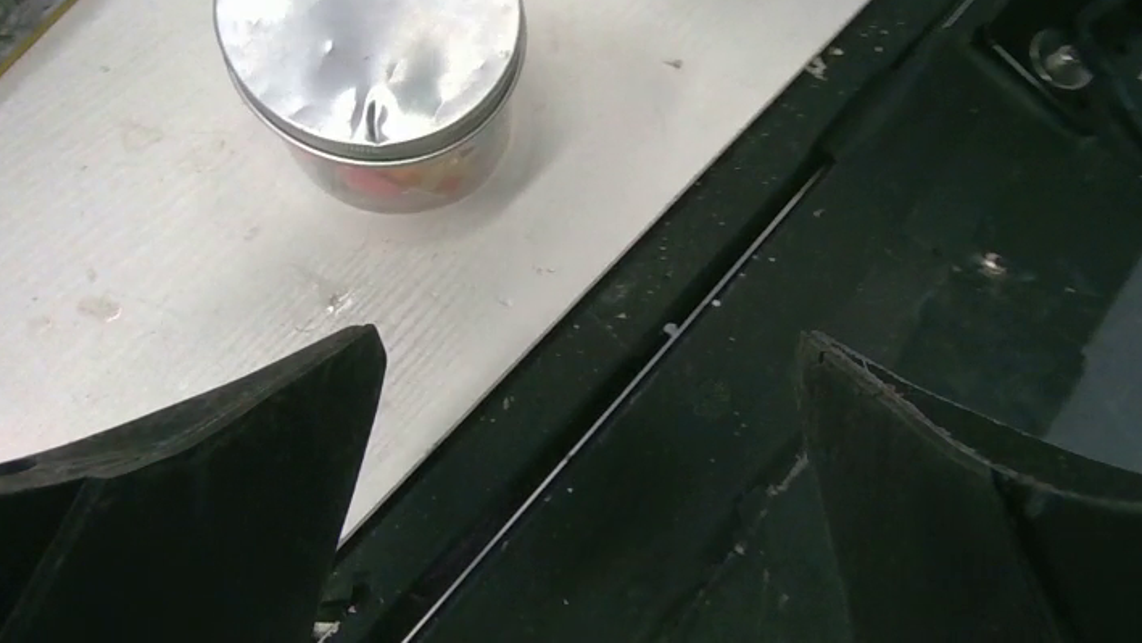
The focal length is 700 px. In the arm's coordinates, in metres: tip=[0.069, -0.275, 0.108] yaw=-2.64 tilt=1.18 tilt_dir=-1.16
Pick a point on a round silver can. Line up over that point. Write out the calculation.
Round silver can: at (369, 7)
Going straight down, the gripper lands at: (536, 390)
Offset right in the picture ≈ -0.057 m
Offset up in the picture ≈ 0.095 m
Picture right, in the arm's axes = (cos(yaw), sin(yaw)) = (cos(-2.64), sin(-2.64)) = (-0.877, -0.481)
Picture up, in the arm's axes = (-sin(yaw), cos(yaw)) = (0.481, -0.877)
Move = offset right × picture right + offset up × picture up = -0.057 × (-0.877, -0.481) + 0.095 × (0.481, -0.877) = (0.096, -0.056) m
New position = tip + move = (0.069, -0.275) + (0.096, -0.056) = (0.165, -0.331) m
Distance to move = √(0.096² + (-0.056)²) = 0.111 m
Lined up already (within 0.02 m)? 0.111 ≥ 0.02, so no
